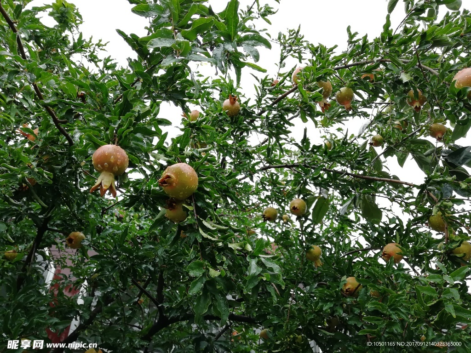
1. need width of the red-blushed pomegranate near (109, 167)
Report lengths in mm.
I'd estimate 69 mm.
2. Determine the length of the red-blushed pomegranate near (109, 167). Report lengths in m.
close to 0.103 m
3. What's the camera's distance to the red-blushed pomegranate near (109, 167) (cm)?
It's 81.0 cm away.
